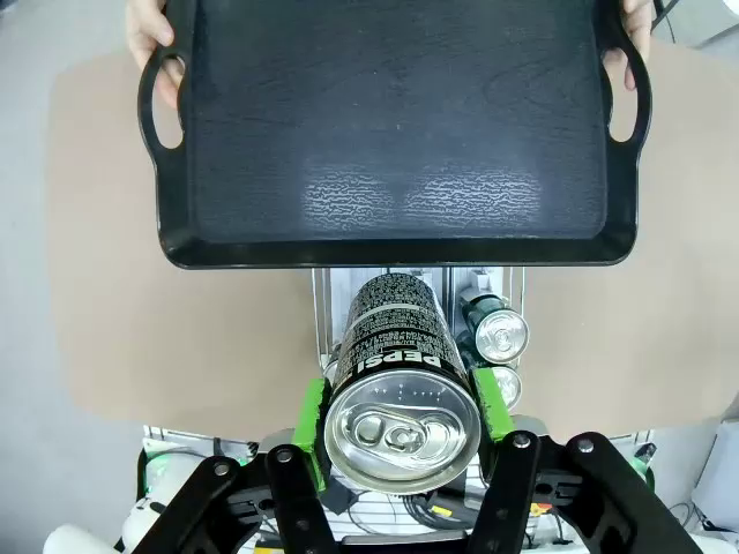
Input: Distance between the black textured plastic tray near (404,196) and the black Pepsi can near (401,426) please
Report lengths in metres. Format: JSON
Output: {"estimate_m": 0.232}
Input: How far is the surface at (447,139) from where the picture was taken? Report lengths in metres. Format: JSON
Output: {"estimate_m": 0.311}
Input: Tell me how far into the scene the black textured plastic tray near (404,196) sits, measured from the camera. Report lengths in metres. Format: JSON
Output: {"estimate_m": 0.323}
Input: Work out which of the surface at (632,503) and the black Pepsi can near (401,426) is closer to the camera. Format: JSON
Output: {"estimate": "surface at (632,503)"}
Input: How much greater is the camera distance to the surface at (505,317) than to the surface at (576,234)? Report lengths in metres. Format: JSON
Output: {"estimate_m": 0.055}
Input: Along the optical axis, what's the offset from the surface at (454,434) to the surface at (80,42)? Report lengths in metres. Format: JSON
Output: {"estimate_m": 1.171}
